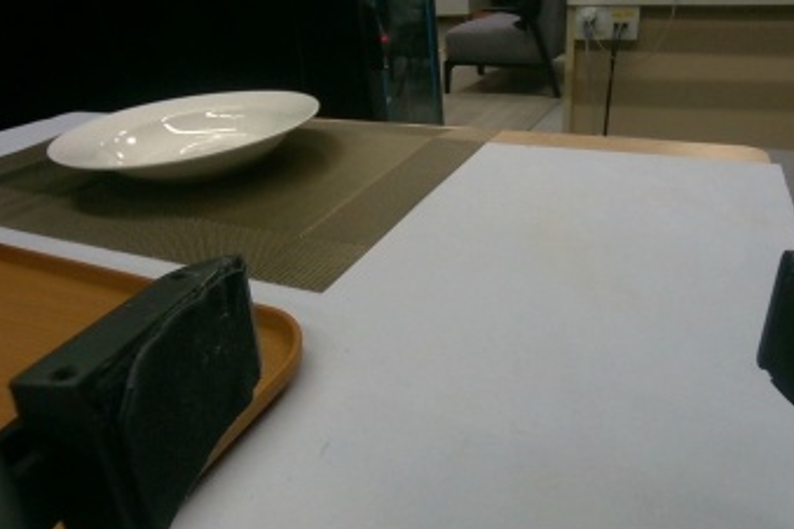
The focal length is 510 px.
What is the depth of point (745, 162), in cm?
39.0
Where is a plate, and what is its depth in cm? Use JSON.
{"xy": [183, 127], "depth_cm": 49.3}
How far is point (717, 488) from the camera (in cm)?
16.0
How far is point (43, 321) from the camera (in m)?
0.256
